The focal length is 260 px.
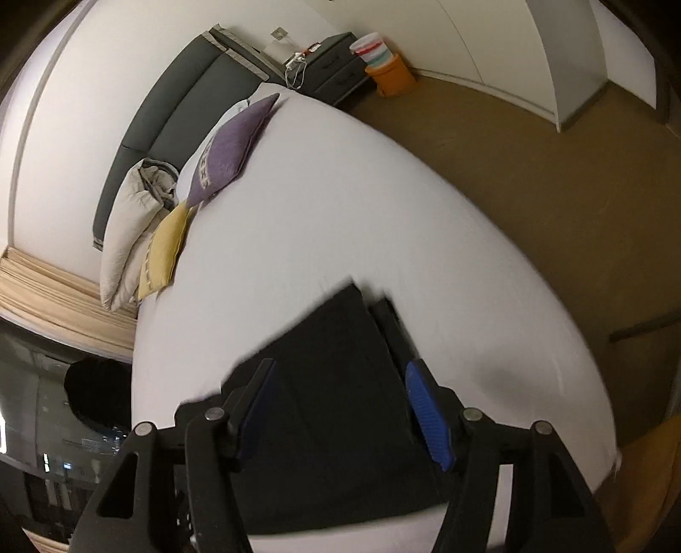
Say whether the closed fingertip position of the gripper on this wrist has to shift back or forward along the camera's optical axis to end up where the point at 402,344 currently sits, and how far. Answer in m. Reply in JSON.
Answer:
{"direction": "forward", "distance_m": 0.080}

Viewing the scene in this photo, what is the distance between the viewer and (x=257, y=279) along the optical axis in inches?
16.26

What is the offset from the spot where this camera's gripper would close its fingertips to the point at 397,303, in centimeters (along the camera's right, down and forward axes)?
(4.9, -2.9, 10.4)

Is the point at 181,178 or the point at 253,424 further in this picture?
the point at 181,178

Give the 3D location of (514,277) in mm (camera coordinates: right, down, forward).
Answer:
(137, -14, 176)

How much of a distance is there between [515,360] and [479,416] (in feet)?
0.386

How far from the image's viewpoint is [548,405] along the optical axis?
12.7 centimetres

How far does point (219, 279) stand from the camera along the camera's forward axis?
1.743 feet

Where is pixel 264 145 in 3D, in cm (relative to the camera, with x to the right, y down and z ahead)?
(-23.4, -46.2, 69.5)

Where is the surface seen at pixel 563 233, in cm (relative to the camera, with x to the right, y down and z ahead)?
(61.2, -17.1, 51.8)

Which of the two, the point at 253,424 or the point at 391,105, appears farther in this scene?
the point at 391,105

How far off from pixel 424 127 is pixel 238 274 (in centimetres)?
105.0

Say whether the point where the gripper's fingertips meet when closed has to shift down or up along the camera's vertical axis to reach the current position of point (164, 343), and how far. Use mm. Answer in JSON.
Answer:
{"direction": "down", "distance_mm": 132}

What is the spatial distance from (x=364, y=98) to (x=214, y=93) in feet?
3.439

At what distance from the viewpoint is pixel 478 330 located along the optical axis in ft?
0.593

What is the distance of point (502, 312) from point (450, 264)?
6.2cm

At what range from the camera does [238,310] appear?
0.427 m

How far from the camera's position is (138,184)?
1.230 m

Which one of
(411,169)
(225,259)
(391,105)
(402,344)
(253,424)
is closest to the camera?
(253,424)

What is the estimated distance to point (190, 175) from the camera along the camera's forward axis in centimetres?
130.2

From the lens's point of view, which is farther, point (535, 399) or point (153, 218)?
point (153, 218)

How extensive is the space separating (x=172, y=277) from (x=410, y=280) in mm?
1057

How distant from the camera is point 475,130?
80.1 cm

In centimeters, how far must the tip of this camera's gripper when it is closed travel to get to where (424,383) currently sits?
4.7

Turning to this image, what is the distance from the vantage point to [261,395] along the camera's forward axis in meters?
0.088

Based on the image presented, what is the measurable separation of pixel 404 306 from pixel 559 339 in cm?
13.6

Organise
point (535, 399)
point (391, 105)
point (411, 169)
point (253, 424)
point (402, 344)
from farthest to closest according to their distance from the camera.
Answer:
point (391, 105)
point (411, 169)
point (402, 344)
point (535, 399)
point (253, 424)
